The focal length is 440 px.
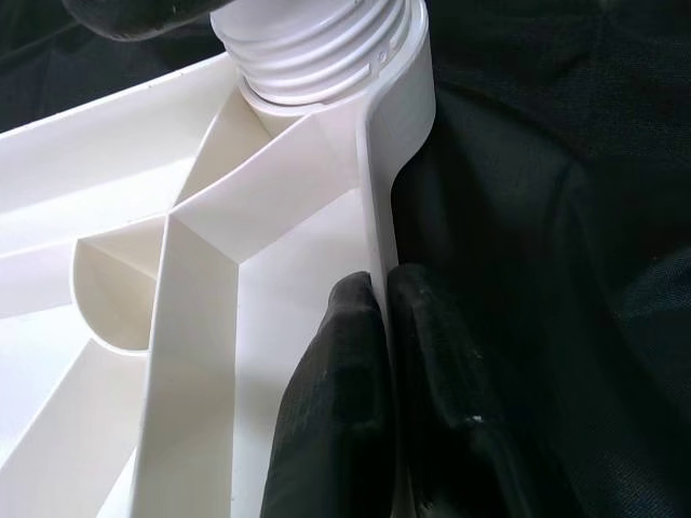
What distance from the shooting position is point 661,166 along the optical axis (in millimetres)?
109

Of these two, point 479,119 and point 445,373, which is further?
point 479,119

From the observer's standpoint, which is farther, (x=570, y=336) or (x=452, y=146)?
(x=452, y=146)

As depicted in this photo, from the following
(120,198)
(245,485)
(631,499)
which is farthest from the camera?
(120,198)

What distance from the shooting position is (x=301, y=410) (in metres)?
0.061

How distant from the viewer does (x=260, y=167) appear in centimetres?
12.7

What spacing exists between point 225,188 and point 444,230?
6.5 cm

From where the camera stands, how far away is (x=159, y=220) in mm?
134

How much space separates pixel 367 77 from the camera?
0.369ft

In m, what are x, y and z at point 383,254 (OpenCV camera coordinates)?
(0.007, -0.001, 0.091)

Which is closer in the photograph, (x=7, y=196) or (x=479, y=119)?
(x=479, y=119)

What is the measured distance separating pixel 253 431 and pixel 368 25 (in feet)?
0.358

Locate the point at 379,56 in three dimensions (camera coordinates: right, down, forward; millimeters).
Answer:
(8, -51, 111)

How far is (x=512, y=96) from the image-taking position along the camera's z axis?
131 millimetres

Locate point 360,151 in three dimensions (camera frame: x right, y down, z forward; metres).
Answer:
(0.002, -0.024, 0.098)

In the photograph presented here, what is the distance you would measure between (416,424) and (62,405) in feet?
0.392

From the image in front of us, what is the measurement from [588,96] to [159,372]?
13.4 cm

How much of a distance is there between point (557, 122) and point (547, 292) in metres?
0.050

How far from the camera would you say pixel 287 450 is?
5.8cm

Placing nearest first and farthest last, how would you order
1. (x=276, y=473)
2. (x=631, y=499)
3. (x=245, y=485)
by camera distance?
(x=276, y=473), (x=631, y=499), (x=245, y=485)

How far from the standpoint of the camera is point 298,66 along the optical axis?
110 millimetres

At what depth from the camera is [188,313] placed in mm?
124

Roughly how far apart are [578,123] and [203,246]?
117mm
